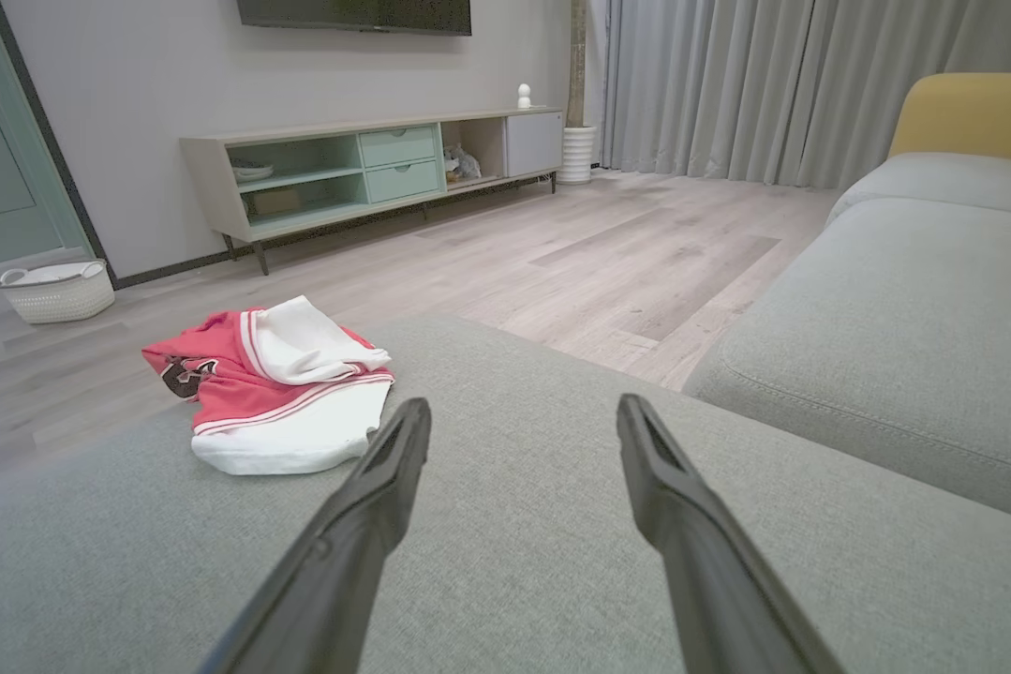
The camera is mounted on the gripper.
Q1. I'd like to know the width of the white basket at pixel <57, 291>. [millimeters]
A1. The white basket at pixel <57, 291>: about 198 millimeters.

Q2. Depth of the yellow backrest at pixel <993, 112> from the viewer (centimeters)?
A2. I'd estimate 183.9 centimeters.

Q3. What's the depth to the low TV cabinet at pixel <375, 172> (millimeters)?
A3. Looks like 2064 millimeters.

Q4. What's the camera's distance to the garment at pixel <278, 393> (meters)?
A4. I'd estimate 0.408 meters.

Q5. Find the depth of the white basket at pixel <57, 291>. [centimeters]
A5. Approximately 151.0 centimeters.

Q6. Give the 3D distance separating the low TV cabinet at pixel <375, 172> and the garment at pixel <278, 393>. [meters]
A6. Looks like 1.943 meters.

